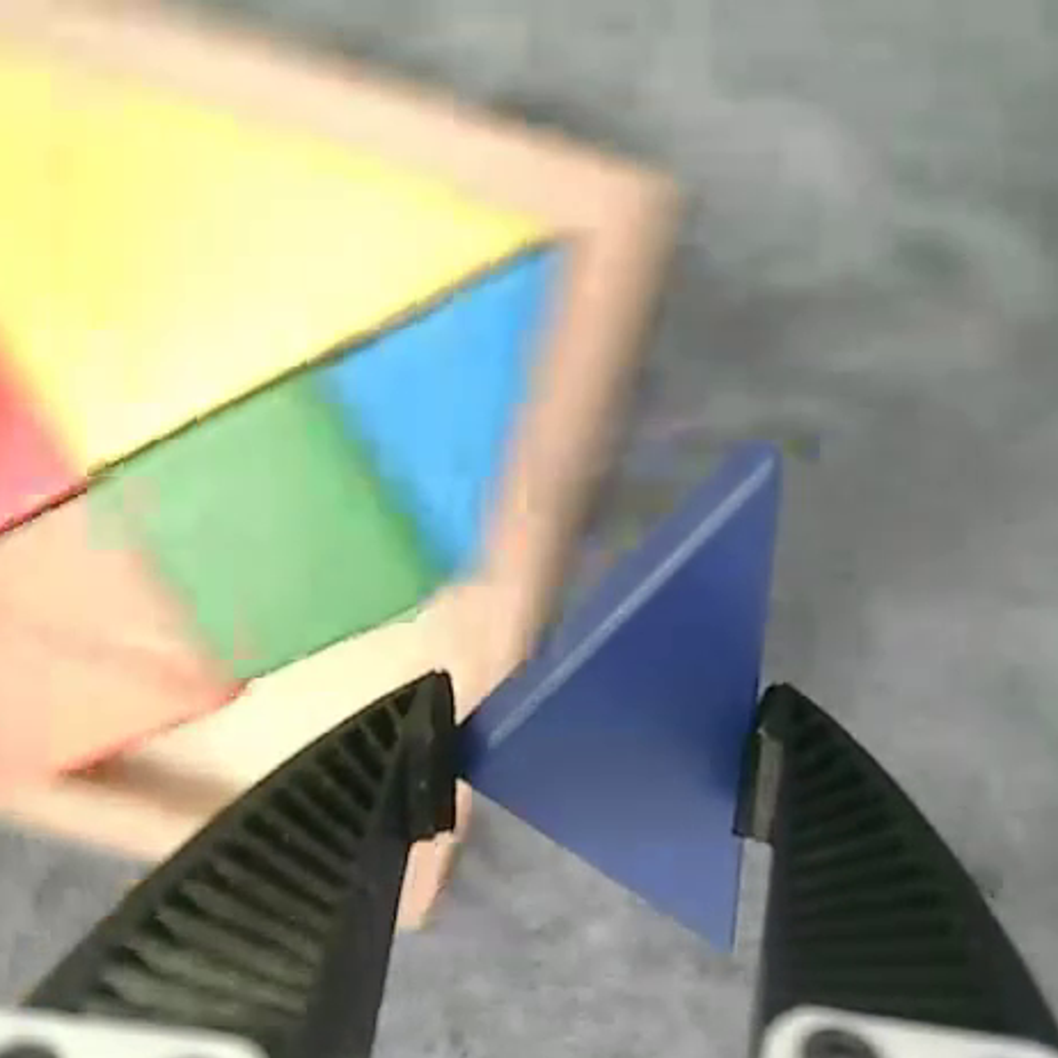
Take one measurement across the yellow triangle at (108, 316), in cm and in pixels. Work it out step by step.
Physical span: about 4.8 cm
Endpoints: (69, 448), (175, 95)
Span in the image = sqrt((175 - 69)^2 + (448 - 95)^2) = 369 px
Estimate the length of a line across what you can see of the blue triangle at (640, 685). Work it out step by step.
Physical span: about 2.8 cm
Endpoints: (517, 672), (757, 698)
Span in the image = sqrt((757 - 517)^2 + (698 - 672)^2) = 241 px
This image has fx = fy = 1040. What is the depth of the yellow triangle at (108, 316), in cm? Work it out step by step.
Depth = focal length * physical span / span in the image = 1040 * 4.8 / 369 = 13.5 cm
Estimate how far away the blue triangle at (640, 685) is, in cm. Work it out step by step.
Depth = focal length * physical span / span in the image = 1040 * 2.8 / 241 = 12.1 cm
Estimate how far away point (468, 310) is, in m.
0.134
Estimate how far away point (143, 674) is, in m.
0.155
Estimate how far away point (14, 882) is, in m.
0.184
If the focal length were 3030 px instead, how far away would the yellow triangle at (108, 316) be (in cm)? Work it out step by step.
Depth = focal length * physical span / span in the image = 3030 * 4.8 / 369 = 39.4 cm
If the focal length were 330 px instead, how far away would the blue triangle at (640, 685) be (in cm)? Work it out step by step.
Depth = focal length * physical span / span in the image = 330 * 2.8 / 241 = 3.8 cm
